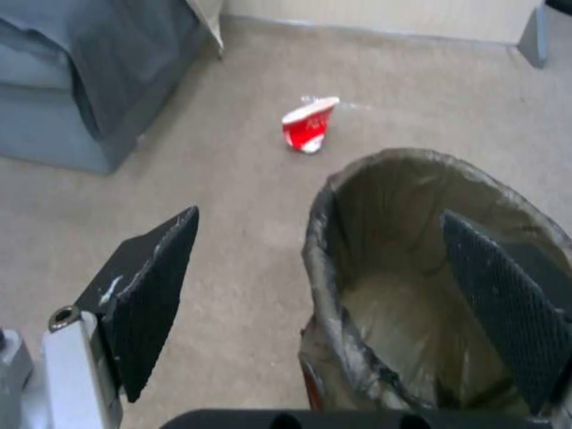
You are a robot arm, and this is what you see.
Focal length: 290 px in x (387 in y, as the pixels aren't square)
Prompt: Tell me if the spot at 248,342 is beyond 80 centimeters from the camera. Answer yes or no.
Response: no

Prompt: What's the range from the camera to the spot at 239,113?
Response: 81.9 centimeters

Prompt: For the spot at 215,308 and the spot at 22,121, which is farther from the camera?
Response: the spot at 22,121

